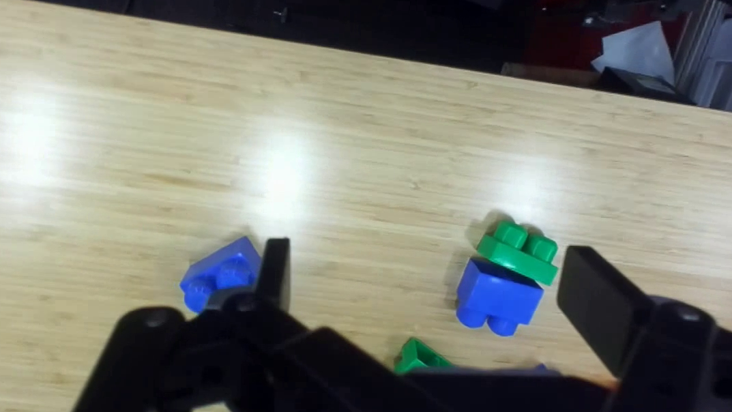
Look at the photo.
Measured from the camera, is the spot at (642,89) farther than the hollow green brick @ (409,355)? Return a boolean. true
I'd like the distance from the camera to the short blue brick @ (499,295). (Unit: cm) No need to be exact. 45 centimetres
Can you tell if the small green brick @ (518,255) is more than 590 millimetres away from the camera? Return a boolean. false
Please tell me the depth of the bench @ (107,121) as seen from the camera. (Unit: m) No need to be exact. 0.41 metres
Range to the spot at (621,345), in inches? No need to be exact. 5 inches
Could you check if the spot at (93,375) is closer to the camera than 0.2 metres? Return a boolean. true
